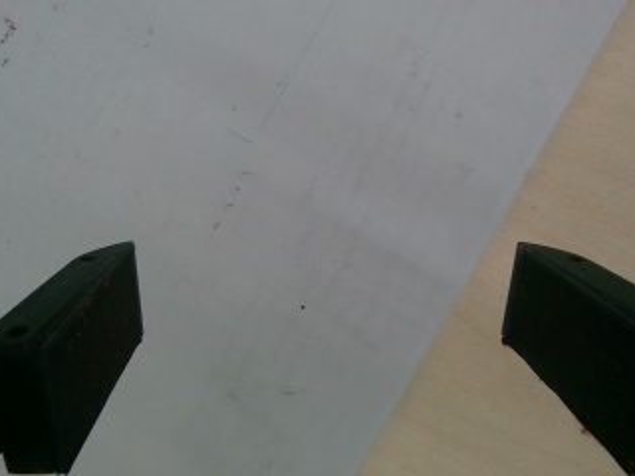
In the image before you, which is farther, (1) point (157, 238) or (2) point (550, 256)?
(1) point (157, 238)

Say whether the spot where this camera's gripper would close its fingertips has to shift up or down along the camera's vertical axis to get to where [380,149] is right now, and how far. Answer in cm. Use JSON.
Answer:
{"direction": "up", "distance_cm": 4.9}

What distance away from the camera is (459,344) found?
22.1 centimetres

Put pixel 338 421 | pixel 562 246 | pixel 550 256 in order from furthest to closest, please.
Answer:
pixel 562 246 → pixel 338 421 → pixel 550 256

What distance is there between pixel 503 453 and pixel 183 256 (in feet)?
0.60

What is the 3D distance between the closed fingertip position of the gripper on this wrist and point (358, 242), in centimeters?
9.9

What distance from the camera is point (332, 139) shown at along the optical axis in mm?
214

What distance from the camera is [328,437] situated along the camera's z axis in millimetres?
202

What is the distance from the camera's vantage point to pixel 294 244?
0.21 m

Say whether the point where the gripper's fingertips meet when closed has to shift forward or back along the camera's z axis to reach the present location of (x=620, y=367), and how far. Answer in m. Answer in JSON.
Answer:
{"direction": "back", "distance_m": 0.039}

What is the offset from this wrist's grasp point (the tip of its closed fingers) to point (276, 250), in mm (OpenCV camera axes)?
(-19, 0, 97)

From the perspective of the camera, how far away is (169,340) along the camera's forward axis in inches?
8.18

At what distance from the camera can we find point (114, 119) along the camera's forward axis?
0.719ft

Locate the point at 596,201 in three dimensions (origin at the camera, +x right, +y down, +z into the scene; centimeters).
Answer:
(13.8, -1.8, 22.5)

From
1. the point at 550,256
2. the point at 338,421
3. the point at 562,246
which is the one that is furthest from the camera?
the point at 562,246

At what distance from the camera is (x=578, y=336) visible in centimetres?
8.2

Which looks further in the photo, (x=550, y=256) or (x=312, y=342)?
(x=312, y=342)

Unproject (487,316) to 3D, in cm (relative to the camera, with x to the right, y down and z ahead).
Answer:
(8.4, 3.9, 22.2)

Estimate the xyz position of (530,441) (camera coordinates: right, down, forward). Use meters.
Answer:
(0.102, 0.098, 0.216)

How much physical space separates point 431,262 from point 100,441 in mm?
184

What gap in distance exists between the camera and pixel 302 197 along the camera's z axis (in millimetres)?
212

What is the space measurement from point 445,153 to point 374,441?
0.14 m

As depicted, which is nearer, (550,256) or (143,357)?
(550,256)

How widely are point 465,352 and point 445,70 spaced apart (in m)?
0.14

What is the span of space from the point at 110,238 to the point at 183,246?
0.04m

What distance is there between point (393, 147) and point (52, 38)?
0.639 ft

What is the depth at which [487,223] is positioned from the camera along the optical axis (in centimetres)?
20.9
